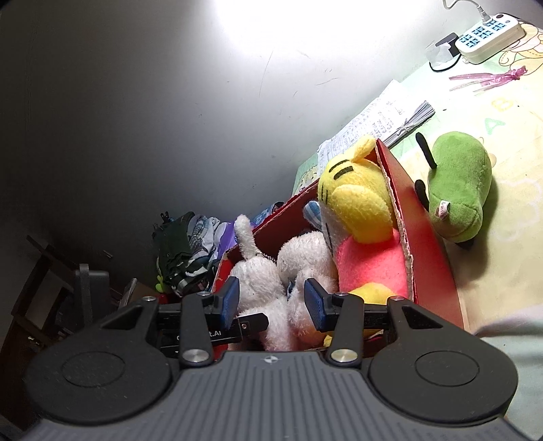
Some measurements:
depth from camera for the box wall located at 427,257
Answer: ~15.2 cm.
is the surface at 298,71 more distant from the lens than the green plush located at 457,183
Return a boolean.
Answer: True
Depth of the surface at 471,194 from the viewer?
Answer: ~17.4 cm.
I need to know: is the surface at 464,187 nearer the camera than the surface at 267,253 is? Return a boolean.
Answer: True
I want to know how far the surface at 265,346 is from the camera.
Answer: ~23.0 cm.
